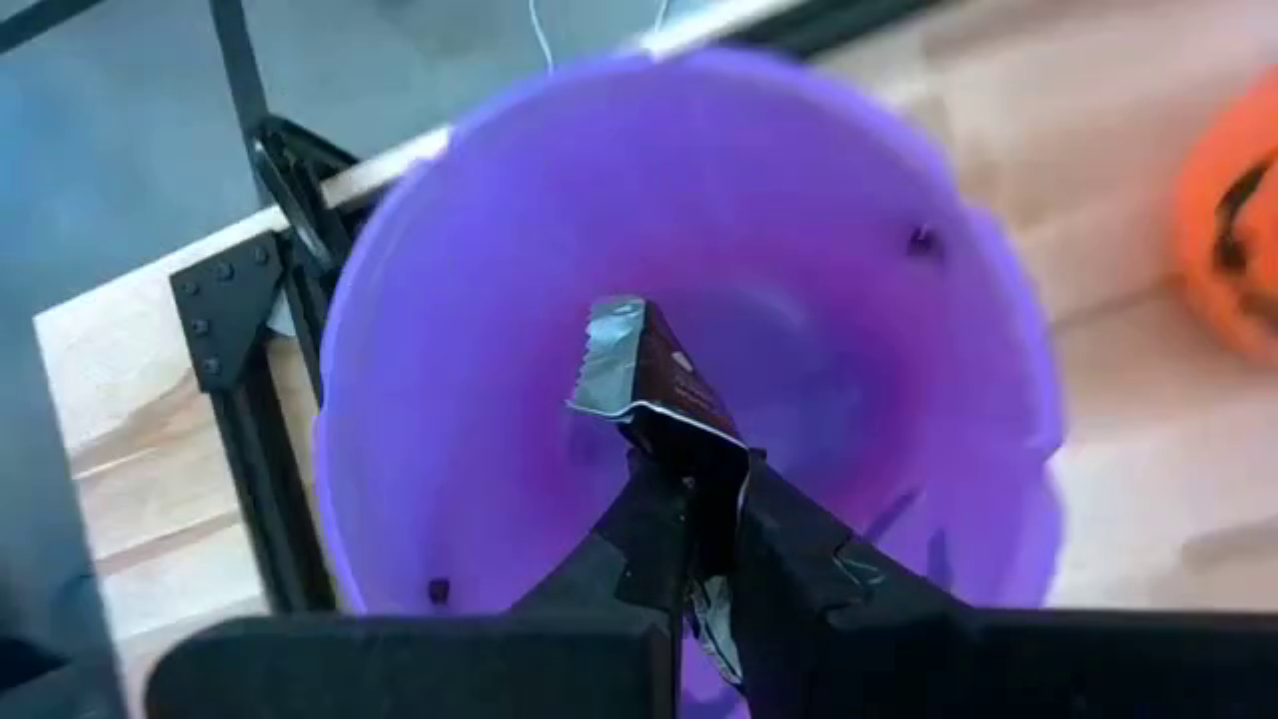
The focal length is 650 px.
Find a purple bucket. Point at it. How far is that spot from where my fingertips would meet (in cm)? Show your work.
Where the fingertips would meet: pixel (704, 479), depth ≈ 11.0 cm
Purple bucket: pixel (699, 180), depth ≈ 19.7 cm
Forward = object depth - fingertip depth = 19.7 - 11.0 = 8.7 cm
Right of the fingertips ≈ 0.7 cm
Down from the fingertips ≈ -7.5 cm
Distance = √(forward² + right² + down²) = √(8.7² + 0.7² + (-7.5)²) = 11.5 cm
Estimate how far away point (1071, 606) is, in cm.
24.9
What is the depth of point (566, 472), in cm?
27.3
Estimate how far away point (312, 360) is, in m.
0.294
